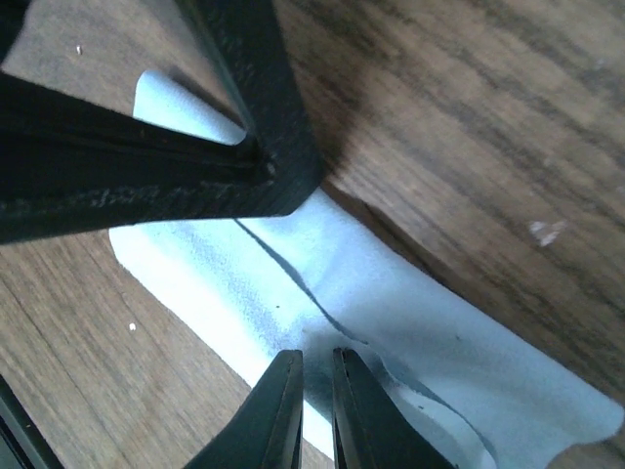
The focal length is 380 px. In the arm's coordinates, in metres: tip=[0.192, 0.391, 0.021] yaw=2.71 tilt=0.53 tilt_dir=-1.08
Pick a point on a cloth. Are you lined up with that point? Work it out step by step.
Cloth: at (305, 280)
Going straight down, the gripper lands at: (322, 366)
Gap right in the image ≈ -0.005 m
Gap up in the image ≈ 0.022 m
Image right, in the arm's axes = (cos(yaw), sin(yaw)) = (cos(2.71), sin(2.71)) = (-0.908, 0.418)
Image up, in the arm's axes = (-sin(yaw), cos(yaw)) = (-0.418, -0.908)
Move = gap right × image right + gap up × image up = -0.005 × (-0.908, 0.418) + 0.022 × (-0.418, -0.908) = (-0.005, -0.022) m
Target = tip + move = (0.192, 0.391) + (-0.005, -0.022) = (0.187, 0.369) m
Length of the move = √((-0.005)² + (-0.022)²) = 0.023 m
Lined up (within 0.02 m)? 0.023 ≥ 0.02, so no
